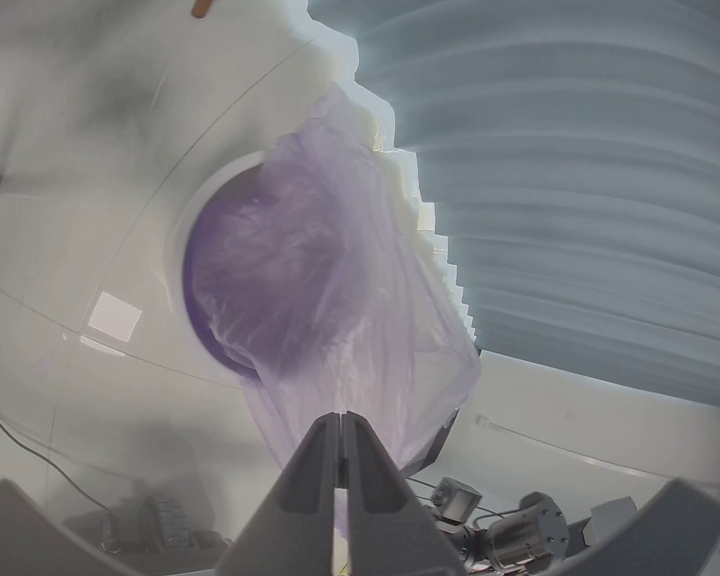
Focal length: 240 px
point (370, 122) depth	0.594 meters
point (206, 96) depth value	0.287 meters
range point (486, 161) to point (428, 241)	0.391 meters
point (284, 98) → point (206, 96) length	0.160 meters
